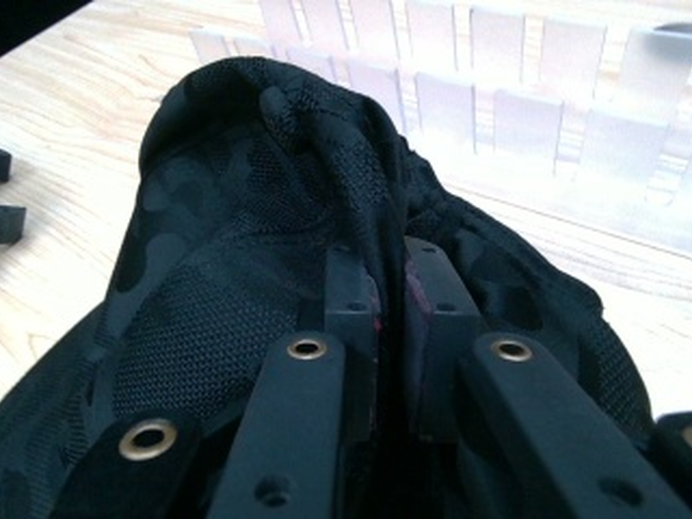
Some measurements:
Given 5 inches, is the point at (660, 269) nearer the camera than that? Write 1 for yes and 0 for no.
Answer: 0
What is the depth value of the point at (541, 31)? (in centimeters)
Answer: About 24.2 centimeters.
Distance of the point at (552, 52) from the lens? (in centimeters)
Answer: About 24.1 centimeters.
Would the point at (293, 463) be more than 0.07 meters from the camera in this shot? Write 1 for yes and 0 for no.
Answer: 0
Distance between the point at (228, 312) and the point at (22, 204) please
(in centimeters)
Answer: About 30.4 centimeters.
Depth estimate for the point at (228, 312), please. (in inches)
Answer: About 3.5 inches.
